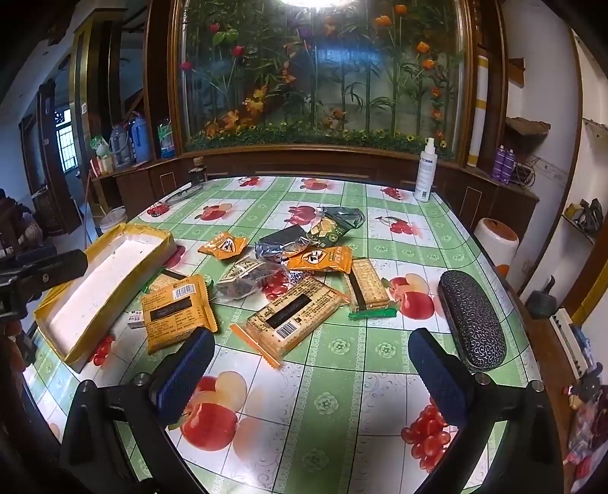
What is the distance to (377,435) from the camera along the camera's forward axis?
15.9 cm

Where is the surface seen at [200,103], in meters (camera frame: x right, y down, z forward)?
(-0.704, -1.018, 1.134)

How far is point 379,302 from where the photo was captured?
26.7 centimetres

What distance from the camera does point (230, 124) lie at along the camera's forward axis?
1176mm

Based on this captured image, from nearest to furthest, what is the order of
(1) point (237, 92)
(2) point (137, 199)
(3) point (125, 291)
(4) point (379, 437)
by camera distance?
1. (4) point (379, 437)
2. (3) point (125, 291)
3. (1) point (237, 92)
4. (2) point (137, 199)

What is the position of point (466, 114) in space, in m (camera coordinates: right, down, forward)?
(0.879, -0.828, 0.898)

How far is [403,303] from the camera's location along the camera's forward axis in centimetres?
28.4

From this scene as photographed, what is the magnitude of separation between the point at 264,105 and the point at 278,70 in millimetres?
233

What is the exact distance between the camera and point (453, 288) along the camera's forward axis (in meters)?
0.253

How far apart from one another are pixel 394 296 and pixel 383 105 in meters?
1.242

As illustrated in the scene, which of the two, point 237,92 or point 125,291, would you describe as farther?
point 237,92

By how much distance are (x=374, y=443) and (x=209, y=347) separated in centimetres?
16.6

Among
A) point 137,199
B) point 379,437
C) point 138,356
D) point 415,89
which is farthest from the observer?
point 137,199

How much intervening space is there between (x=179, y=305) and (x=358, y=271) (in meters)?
0.231

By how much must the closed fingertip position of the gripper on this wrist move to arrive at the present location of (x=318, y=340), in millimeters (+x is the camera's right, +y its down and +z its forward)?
(8, 49, 118)

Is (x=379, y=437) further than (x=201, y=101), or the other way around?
(x=201, y=101)

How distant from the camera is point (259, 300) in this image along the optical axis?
291 millimetres

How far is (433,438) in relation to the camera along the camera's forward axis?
0.477ft

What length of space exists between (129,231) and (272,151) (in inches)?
40.25

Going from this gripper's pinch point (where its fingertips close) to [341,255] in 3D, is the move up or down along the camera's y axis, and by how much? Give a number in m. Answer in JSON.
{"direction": "up", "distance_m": 0.045}

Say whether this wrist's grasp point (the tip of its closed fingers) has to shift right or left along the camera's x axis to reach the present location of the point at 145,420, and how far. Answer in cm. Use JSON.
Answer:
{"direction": "left", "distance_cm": 4.9}

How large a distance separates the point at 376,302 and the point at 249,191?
470 millimetres

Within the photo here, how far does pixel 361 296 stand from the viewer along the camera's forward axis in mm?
272

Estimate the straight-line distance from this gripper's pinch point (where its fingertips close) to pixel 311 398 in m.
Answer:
0.111

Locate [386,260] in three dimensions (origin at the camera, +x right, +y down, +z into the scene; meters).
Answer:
(0.121, -0.002, 0.357)

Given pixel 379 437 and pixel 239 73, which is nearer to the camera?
pixel 379 437

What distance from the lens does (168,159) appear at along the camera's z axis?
1255mm
